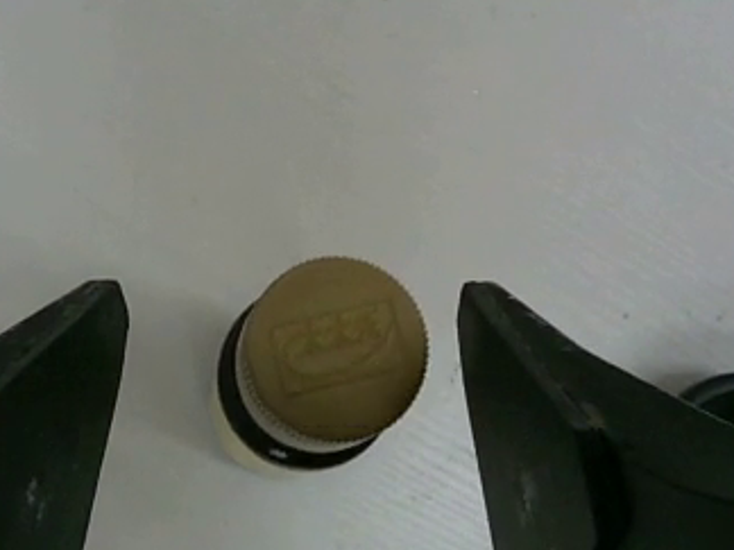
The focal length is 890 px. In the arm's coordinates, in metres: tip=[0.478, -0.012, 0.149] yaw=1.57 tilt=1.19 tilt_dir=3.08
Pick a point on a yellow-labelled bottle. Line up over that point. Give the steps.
Yellow-labelled bottle: pixel (329, 351)
Where the gripper would land: (288, 303)
Offset right in the picture: about 0.005 m
Offset up in the picture: about -0.011 m
Picture right, in the arm's axes = (cos(yaw), sin(yaw)) = (cos(1.57), sin(1.57)) = (0.001, 1.000)
Picture up, in the arm's axes = (-sin(yaw), cos(yaw)) = (-1.000, 0.001)
Move = offset right * picture right + offset up * picture up = 0.005 * (0.001, 1.000) + (-0.011) * (-1.000, 0.001) = (0.011, 0.005) m
Target = tip + move = (0.478, -0.012) + (0.011, 0.005) = (0.489, -0.007) m
Distance to move = sqrt(0.011^2 + 0.005^2) = 0.012 m
Lined up before the move (within 0.02 m)? 0.012 < 0.02, so yes
